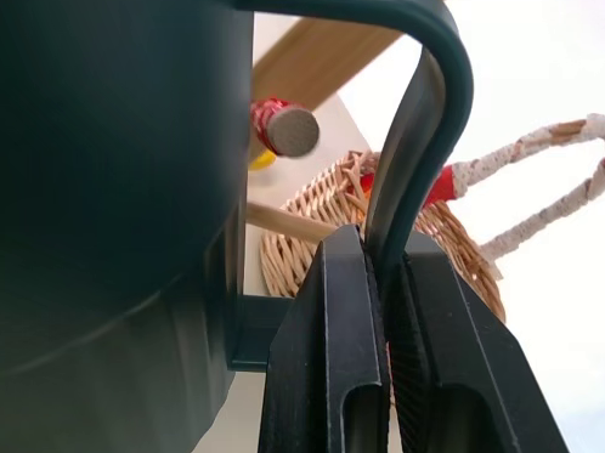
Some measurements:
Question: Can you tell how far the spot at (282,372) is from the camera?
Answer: ~64 mm

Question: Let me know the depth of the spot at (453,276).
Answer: ~73 mm

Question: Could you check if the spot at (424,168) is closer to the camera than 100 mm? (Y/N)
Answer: Y

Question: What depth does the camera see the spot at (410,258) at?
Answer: ~77 mm

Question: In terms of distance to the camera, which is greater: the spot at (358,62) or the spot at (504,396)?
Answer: the spot at (358,62)

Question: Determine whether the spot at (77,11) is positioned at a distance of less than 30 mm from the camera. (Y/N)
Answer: N

